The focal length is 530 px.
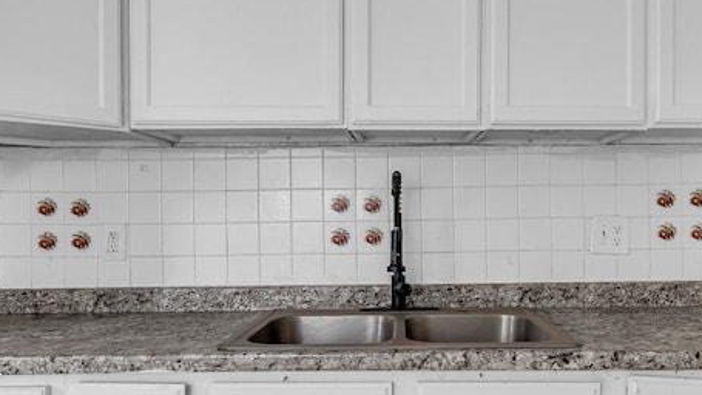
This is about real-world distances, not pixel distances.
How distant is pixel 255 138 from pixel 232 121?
227 mm

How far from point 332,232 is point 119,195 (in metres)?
0.71

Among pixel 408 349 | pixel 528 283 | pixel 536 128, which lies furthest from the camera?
pixel 528 283

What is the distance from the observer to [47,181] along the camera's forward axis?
72.1 inches

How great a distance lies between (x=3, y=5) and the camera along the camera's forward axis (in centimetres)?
139

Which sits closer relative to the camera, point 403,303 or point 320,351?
point 320,351

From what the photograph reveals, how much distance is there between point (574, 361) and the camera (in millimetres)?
1117

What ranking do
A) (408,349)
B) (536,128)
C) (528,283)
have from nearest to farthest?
(408,349)
(536,128)
(528,283)

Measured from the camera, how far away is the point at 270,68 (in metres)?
1.47

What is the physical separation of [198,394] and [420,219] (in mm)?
874

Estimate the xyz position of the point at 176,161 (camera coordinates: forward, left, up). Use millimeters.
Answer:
(1818, 569, 117)

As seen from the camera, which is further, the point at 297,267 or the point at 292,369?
the point at 297,267

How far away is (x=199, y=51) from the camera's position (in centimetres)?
148

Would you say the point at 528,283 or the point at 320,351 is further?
the point at 528,283

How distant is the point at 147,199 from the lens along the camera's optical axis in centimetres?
182

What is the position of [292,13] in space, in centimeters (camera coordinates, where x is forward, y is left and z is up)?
(147, 15, 49)

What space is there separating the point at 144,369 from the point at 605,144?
1.50 metres

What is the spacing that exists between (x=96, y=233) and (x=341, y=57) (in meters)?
1.01

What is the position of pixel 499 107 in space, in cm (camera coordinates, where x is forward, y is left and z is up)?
(142, -41, 25)

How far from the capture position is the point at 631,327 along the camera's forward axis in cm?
134

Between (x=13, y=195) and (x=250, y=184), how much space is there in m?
0.76

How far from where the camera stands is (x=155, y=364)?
1198 millimetres

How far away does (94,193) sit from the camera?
71.8 inches
